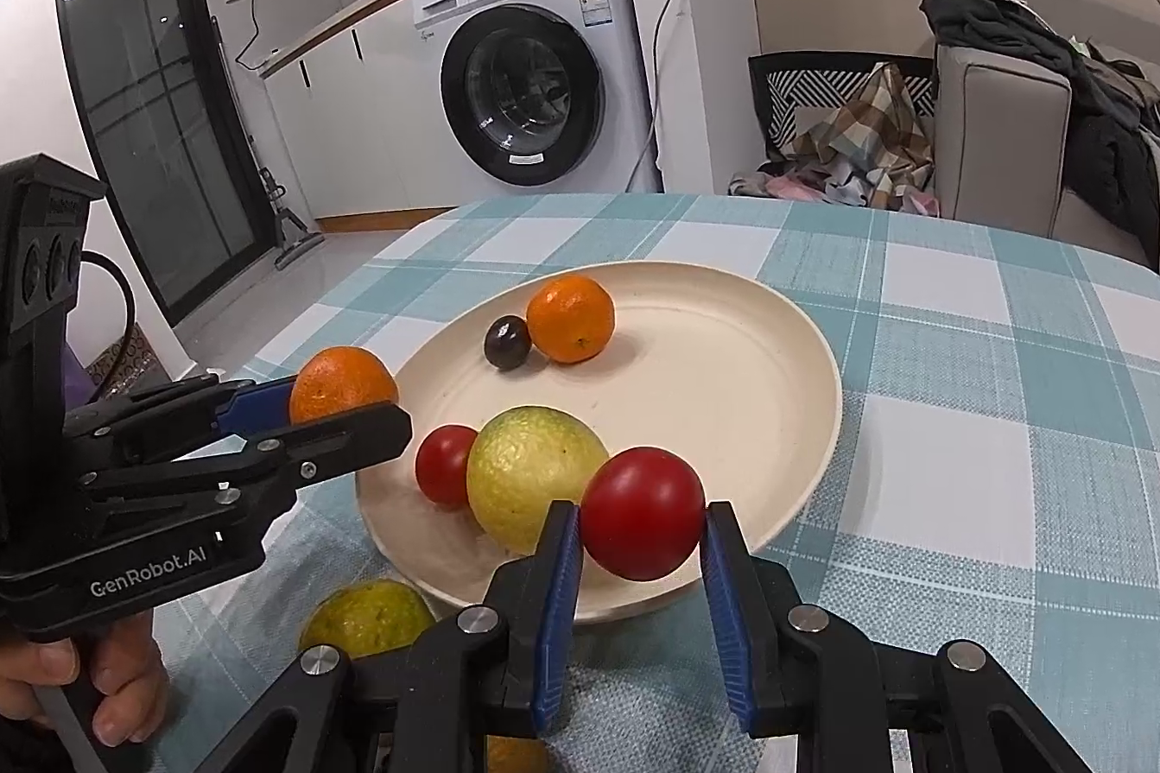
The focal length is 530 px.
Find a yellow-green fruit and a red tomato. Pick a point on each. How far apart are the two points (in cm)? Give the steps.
Yellow-green fruit: at (535, 454), depth ≈ 15.2 cm
Red tomato: at (645, 504), depth ≈ 10.8 cm
Offset across the image ≈ 3.2 cm
Depth offset = 15.2 - 10.8 = 4.4 cm
Total distance = sqrt(offset across the image^2 + depth offset^2) = sqrt(3.2^2 + 4.4^2) = 5.4 cm
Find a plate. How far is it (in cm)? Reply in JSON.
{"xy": [712, 368], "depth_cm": 23.7}
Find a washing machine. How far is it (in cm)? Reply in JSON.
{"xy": [501, 118], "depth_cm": 124.6}
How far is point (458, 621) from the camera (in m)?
0.075
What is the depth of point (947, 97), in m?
0.737
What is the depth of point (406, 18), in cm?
115.6
